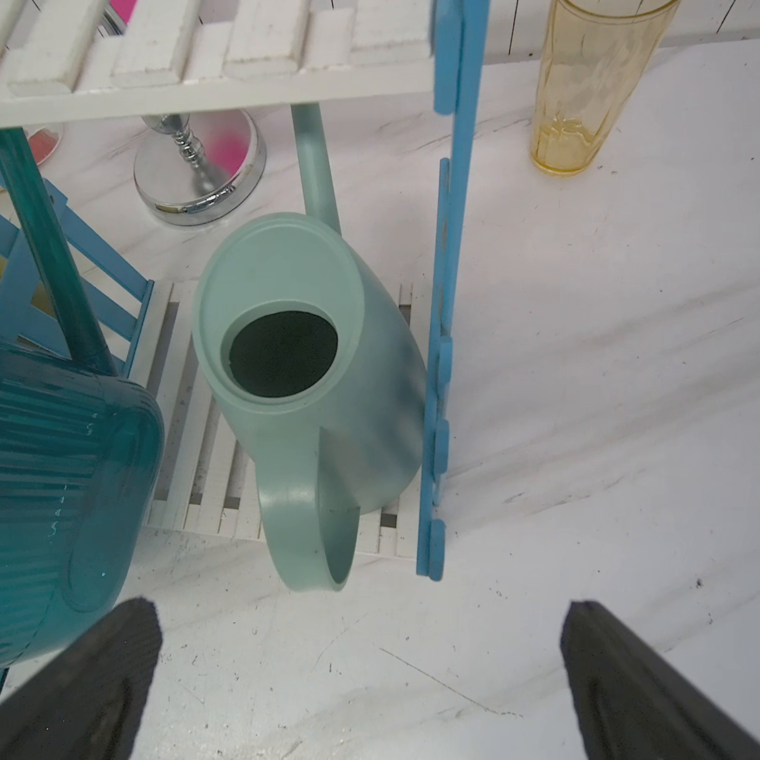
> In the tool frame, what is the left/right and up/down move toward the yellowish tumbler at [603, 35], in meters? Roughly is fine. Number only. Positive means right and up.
[+0.16, +0.15]
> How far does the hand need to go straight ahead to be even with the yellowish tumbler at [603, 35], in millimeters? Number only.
291
